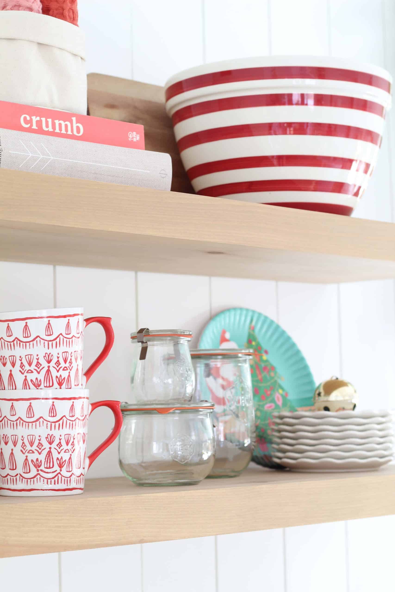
The estimated depth of the orange rubber gasket on jar at (169, 408) from the camera is 1.14 meters.
Seen from the camera, the teal melamine plate at (266, 369) lies at a depth of 1.43 meters.
The camera is separated from the gold jingle bell ornament by 1.35 meters.
In this image, the depth of the spot at (203, 93) is roughly 1.25 meters.
In the real scene, the spot at (6, 445) and the spot at (201, 355) are separated by 0.31 meters, point to point.
A string stretched from the orange rubber gasket on jar at (169, 408) to the teal melamine plate at (266, 369) would measure 0.32 meters.
